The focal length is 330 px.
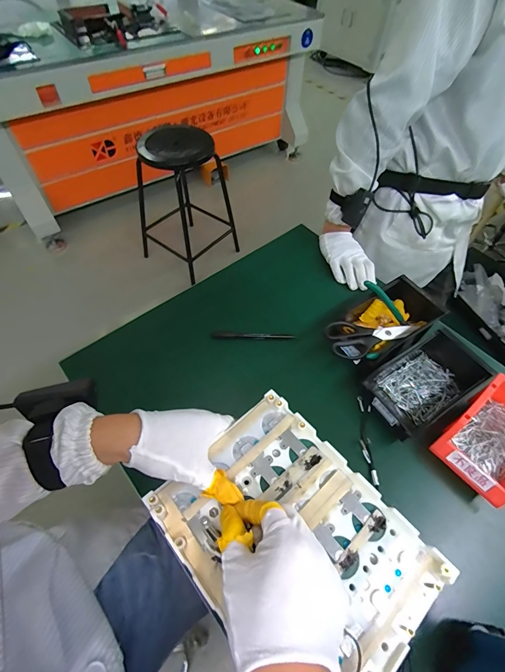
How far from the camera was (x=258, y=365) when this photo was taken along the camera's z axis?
0.596 meters

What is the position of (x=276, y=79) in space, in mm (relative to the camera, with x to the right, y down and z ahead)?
(162, -1705, 2200)

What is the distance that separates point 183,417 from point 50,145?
2.007m

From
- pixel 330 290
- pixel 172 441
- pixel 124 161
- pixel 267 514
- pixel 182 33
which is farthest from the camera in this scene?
pixel 124 161

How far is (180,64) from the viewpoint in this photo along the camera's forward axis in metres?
1.717

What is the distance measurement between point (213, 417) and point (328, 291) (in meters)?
0.438

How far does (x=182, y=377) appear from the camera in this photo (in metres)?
0.574

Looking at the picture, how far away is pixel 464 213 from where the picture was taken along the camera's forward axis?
2.587ft

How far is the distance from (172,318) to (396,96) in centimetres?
54.2

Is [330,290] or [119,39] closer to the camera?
[330,290]

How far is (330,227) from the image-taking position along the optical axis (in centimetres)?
74.6

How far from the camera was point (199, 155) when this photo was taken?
1.350 meters

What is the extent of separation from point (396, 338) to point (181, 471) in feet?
1.455

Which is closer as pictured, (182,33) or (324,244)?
(324,244)

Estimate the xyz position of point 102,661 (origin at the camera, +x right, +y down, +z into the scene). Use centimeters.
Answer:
(-14.2, 30.8, 31.3)

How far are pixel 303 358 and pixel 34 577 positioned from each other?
465 mm

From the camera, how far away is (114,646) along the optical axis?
33.1cm

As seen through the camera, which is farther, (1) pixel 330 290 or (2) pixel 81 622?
(1) pixel 330 290

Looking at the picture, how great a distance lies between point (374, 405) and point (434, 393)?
12.3 cm

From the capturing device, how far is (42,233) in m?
1.984

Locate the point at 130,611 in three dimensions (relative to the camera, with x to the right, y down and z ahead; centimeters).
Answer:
(-15.1, 34.1, 40.9)

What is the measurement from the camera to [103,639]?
33.1 cm

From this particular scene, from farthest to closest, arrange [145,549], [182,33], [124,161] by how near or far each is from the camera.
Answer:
[124,161] → [182,33] → [145,549]
